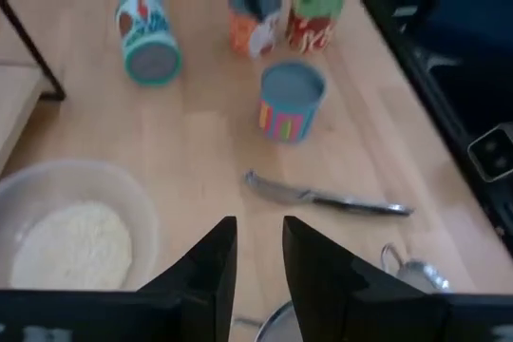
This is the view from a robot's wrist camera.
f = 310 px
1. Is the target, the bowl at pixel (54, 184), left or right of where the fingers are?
left
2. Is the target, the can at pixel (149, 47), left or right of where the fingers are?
left
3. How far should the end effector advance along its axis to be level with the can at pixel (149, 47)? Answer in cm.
25.2
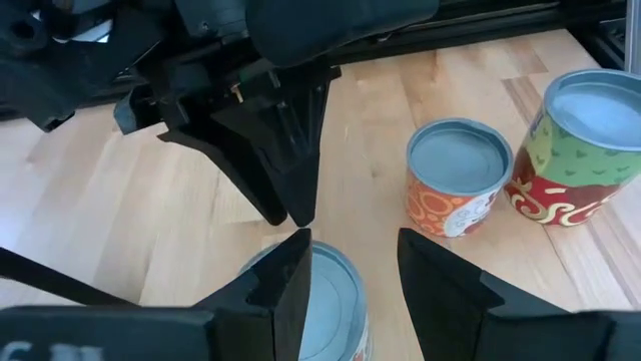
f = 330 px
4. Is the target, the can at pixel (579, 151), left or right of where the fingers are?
right
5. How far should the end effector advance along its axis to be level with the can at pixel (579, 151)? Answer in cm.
7.3
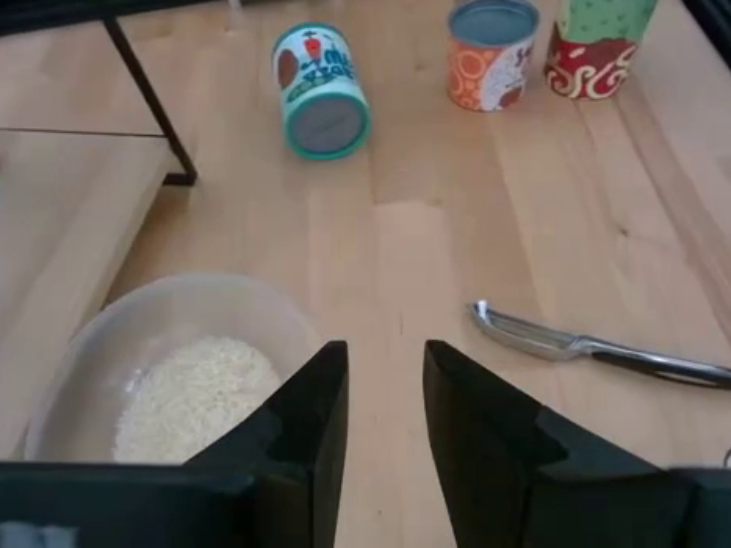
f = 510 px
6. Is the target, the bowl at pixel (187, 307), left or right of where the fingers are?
left
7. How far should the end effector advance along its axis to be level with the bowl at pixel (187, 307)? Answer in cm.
17.6
